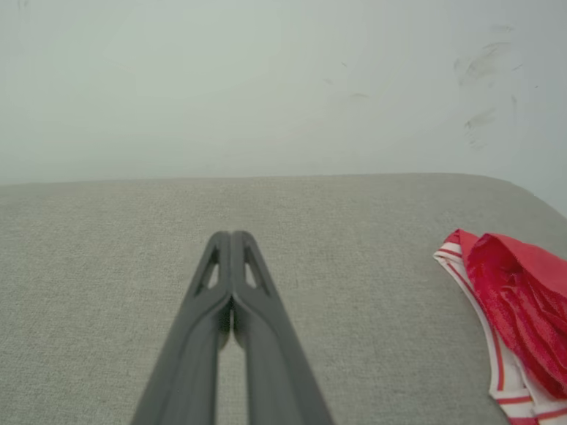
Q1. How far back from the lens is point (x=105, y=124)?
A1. 0.62 m

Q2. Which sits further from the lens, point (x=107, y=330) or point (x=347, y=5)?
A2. Point (x=347, y=5)

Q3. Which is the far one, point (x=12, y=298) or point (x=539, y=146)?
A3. Point (x=539, y=146)

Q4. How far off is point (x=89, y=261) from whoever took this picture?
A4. 0.33 m

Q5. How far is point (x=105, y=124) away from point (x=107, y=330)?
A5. 0.48 m

